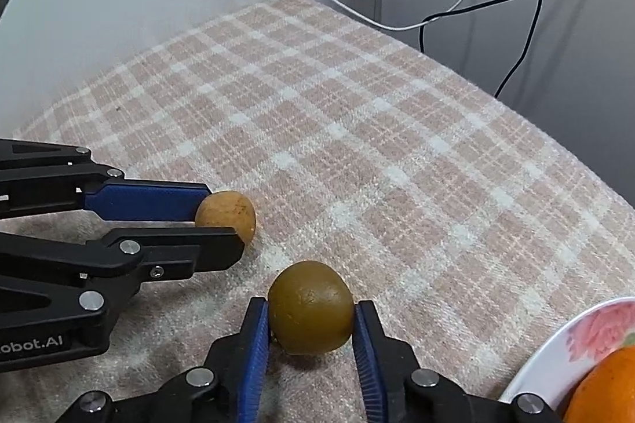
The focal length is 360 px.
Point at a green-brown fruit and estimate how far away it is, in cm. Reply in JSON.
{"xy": [311, 310], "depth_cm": 11.1}
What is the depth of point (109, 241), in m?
0.106
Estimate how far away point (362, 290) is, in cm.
15.2
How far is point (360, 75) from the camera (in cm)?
23.9
